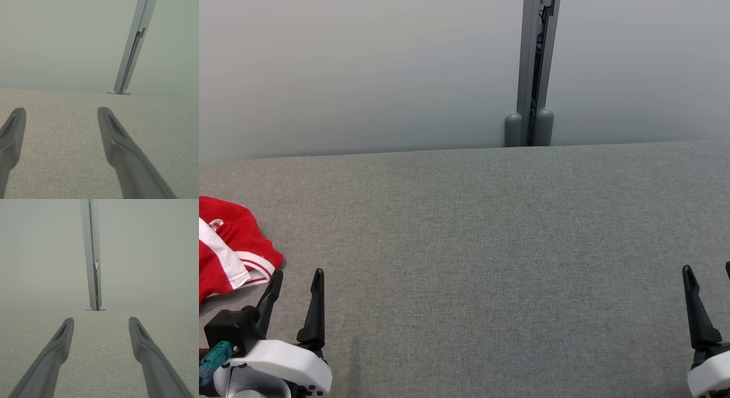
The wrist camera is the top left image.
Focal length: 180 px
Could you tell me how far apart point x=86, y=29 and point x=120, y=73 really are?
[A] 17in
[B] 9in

B

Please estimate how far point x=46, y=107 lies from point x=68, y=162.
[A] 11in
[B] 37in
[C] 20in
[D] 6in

D

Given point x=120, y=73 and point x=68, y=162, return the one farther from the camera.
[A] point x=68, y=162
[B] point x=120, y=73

B

